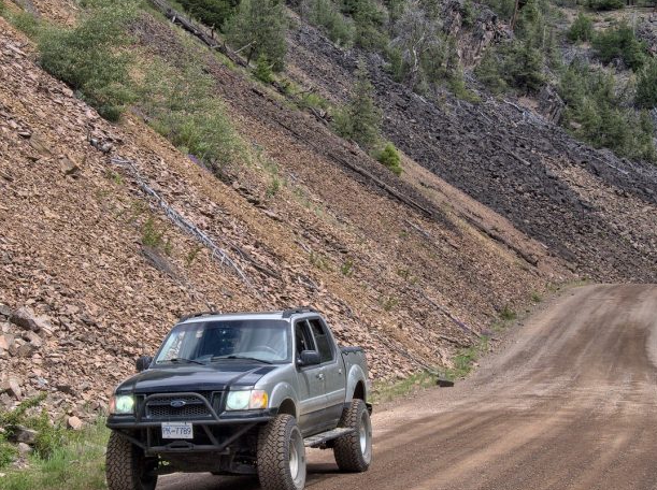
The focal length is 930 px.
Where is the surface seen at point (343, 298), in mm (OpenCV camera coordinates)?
(437, 1566, 27419)

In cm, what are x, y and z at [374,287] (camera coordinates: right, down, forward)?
(155, 143, 3141)

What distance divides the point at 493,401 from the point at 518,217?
38.1 m

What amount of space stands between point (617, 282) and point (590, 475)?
4953 cm

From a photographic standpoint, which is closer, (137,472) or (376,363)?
(137,472)

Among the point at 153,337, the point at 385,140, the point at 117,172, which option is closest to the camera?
the point at 153,337

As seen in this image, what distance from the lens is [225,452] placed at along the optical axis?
9.37m

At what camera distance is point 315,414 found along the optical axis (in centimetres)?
1075

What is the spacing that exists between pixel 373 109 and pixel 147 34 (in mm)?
15665

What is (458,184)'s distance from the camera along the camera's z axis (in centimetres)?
5789

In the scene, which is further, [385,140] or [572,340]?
[385,140]

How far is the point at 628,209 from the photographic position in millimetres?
66691

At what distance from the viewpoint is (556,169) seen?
67436 mm

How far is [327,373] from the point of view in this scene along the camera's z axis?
11.4m

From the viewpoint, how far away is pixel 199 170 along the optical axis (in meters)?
26.8

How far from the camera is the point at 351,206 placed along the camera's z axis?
1505 inches

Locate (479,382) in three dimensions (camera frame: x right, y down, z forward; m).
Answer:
(4.39, 4.01, 27.31)

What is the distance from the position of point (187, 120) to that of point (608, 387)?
14.4 m

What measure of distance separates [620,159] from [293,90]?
1358 inches

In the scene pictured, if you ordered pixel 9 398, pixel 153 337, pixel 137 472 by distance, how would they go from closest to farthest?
pixel 137 472
pixel 9 398
pixel 153 337

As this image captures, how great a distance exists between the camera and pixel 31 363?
13.9 meters

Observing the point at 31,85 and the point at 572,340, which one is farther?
the point at 572,340

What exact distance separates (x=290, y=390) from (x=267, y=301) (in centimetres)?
1264
